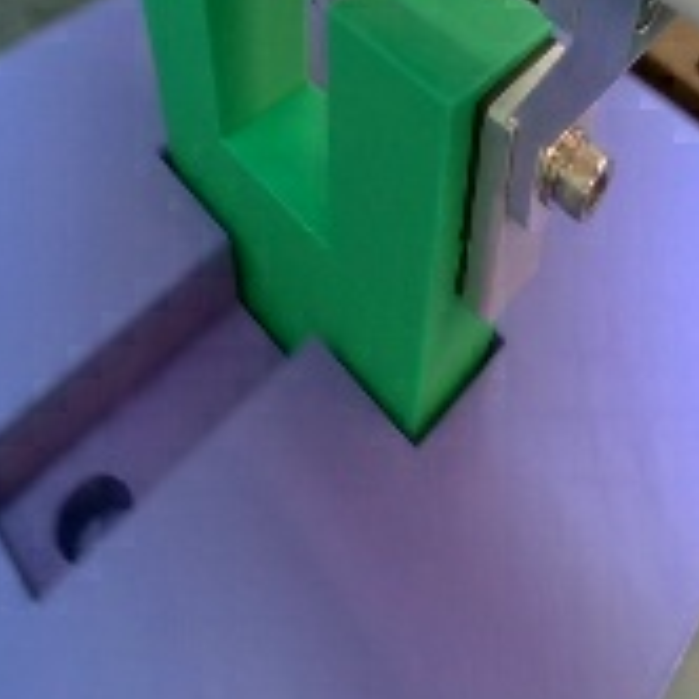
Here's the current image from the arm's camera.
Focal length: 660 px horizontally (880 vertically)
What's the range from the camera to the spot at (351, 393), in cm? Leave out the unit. 15.9
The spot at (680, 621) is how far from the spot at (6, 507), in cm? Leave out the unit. 15.6
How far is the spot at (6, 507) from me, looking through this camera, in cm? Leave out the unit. 16.6
